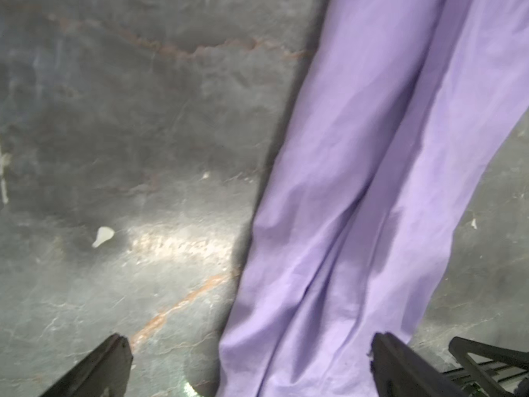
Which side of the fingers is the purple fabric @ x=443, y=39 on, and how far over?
4 in right
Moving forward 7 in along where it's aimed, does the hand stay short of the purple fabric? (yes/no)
no
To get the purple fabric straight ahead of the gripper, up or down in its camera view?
up
